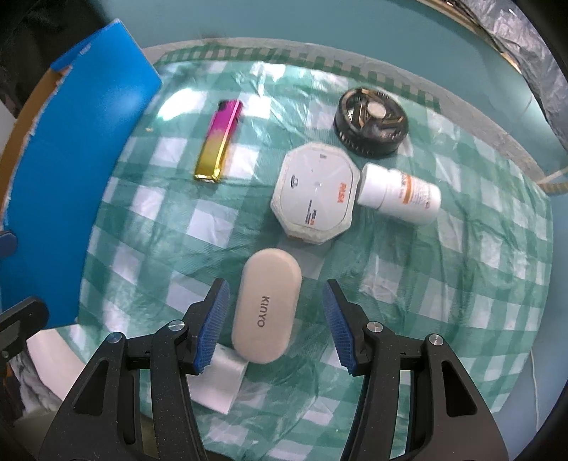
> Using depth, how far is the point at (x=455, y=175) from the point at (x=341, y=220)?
13.3 cm
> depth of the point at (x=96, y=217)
17.2 cm
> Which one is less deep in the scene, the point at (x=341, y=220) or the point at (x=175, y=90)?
The point at (x=341, y=220)
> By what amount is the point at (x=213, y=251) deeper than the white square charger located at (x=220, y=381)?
4.2 cm
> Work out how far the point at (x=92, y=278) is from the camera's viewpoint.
16.2 cm
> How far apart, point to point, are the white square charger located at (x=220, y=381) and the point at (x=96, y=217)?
19.7 cm
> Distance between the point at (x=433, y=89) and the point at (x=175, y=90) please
76.4 cm
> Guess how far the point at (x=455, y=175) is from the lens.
14.5 cm
